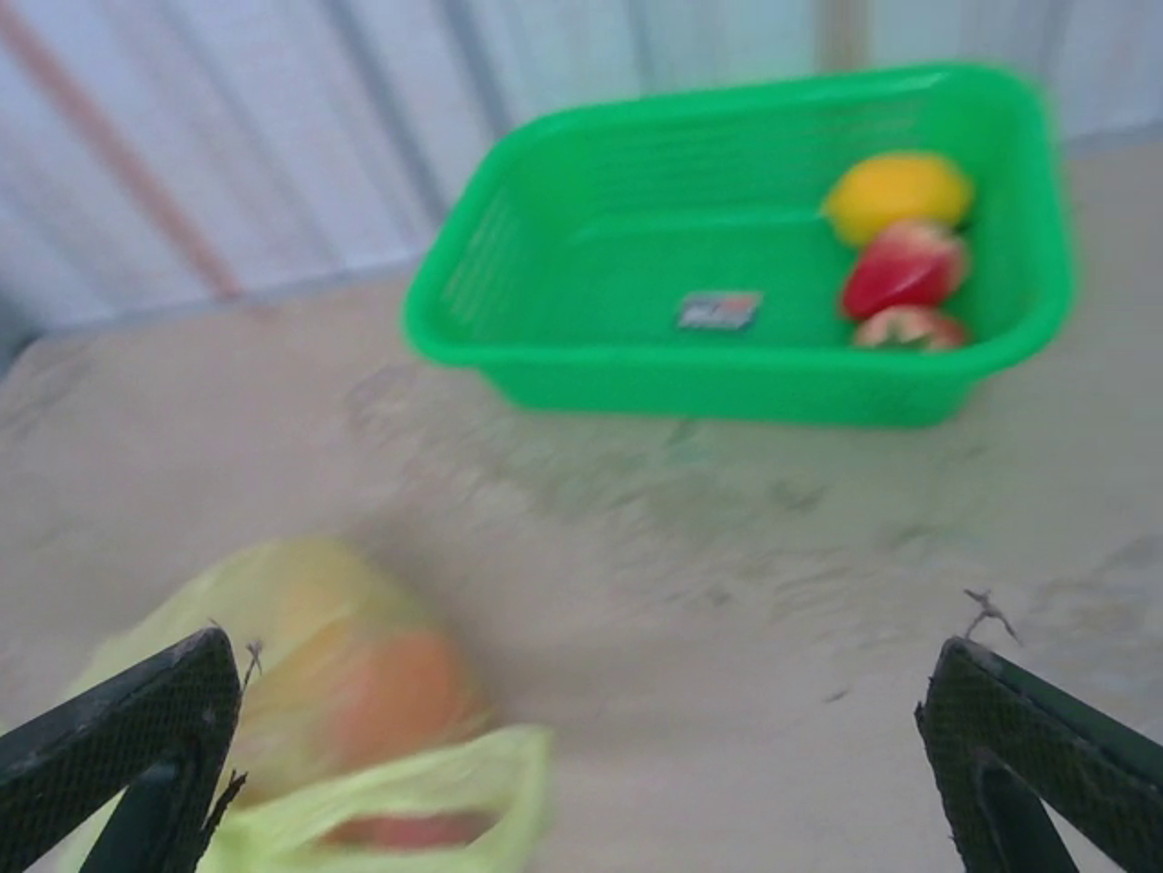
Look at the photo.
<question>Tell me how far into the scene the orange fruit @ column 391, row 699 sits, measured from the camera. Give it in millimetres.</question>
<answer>roughly 309 millimetres</answer>
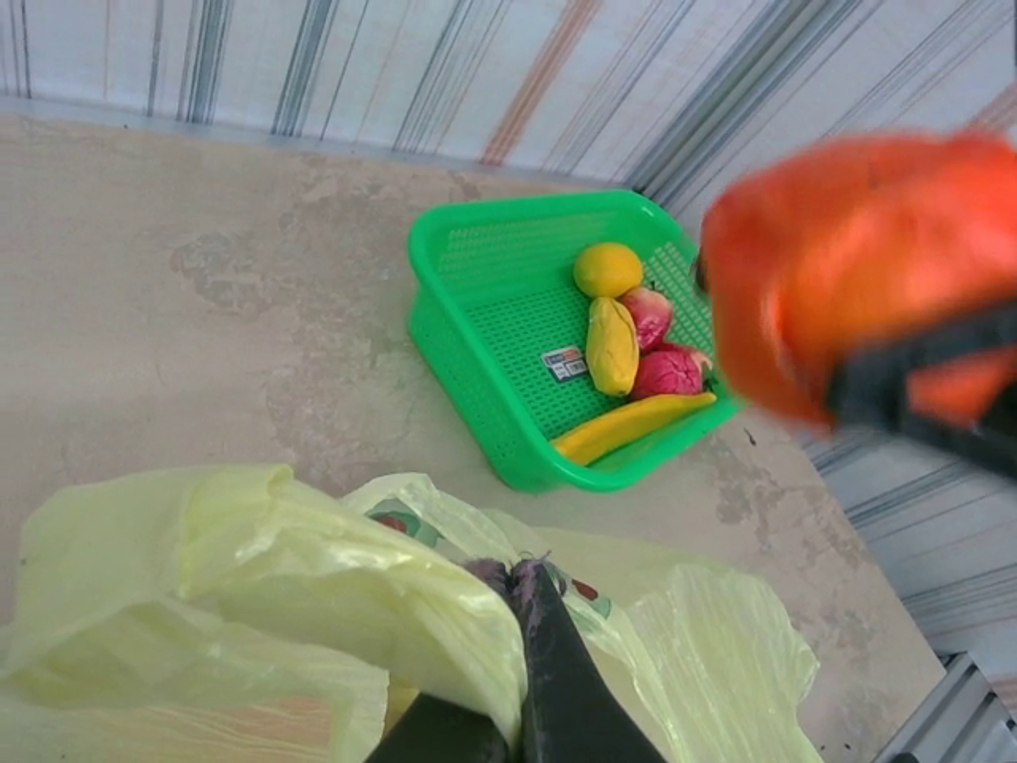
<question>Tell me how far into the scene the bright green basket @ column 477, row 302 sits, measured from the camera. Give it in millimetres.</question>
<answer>roughly 600 millimetres</answer>
